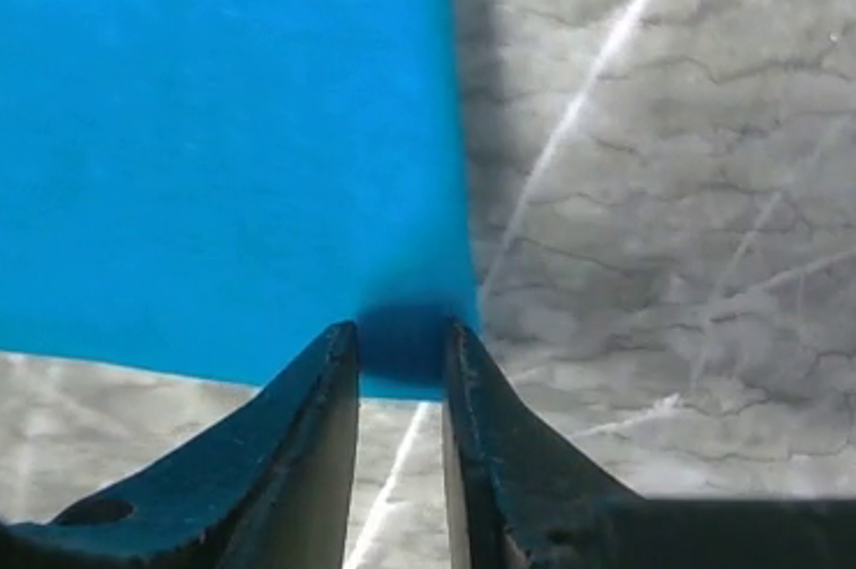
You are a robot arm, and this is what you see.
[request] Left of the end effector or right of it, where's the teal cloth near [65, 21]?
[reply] left
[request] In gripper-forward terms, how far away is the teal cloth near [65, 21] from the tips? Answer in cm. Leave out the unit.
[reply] 5.0
